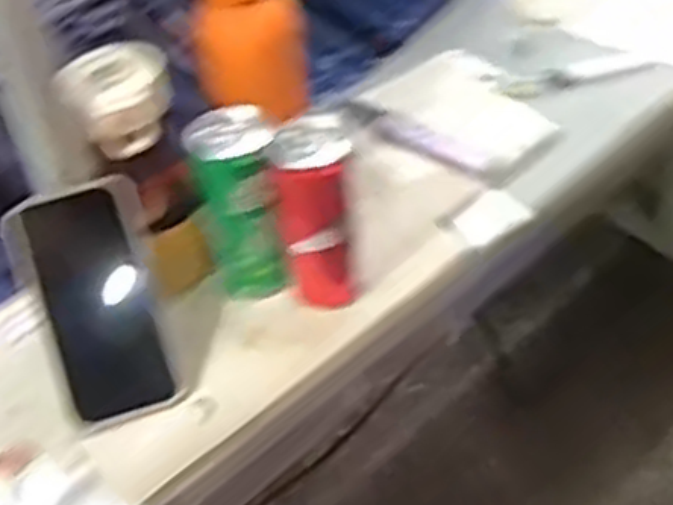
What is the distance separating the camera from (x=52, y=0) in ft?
3.946

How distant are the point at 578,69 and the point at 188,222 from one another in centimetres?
41.5

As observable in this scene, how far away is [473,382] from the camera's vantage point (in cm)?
158.6

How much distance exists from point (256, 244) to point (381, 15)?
0.498m

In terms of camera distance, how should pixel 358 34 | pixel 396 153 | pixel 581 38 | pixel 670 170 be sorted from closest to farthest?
1. pixel 396 153
2. pixel 581 38
3. pixel 358 34
4. pixel 670 170

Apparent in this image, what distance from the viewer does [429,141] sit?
2.973 ft

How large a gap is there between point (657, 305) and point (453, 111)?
96.6cm

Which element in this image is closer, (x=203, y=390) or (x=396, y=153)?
(x=203, y=390)

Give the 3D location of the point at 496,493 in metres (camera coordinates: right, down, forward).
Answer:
(0.222, 0.333, 1.462)

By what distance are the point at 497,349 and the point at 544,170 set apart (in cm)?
74.8

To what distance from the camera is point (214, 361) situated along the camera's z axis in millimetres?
775

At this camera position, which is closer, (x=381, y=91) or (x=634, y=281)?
(x=381, y=91)

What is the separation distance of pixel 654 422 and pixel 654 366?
11.5 cm

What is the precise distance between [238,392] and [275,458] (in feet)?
0.208

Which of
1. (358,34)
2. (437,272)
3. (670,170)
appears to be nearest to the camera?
(437,272)

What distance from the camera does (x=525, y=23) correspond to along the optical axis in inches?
40.58

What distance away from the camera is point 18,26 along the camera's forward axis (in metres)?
1.193

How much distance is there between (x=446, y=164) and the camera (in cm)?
89.6

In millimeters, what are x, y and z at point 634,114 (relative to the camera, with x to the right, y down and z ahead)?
(270, -125, 937)

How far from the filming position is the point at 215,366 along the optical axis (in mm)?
773

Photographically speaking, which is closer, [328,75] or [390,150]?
[390,150]

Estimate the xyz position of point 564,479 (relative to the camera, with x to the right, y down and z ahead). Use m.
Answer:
(0.315, 0.312, 1.451)

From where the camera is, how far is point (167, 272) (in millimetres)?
798
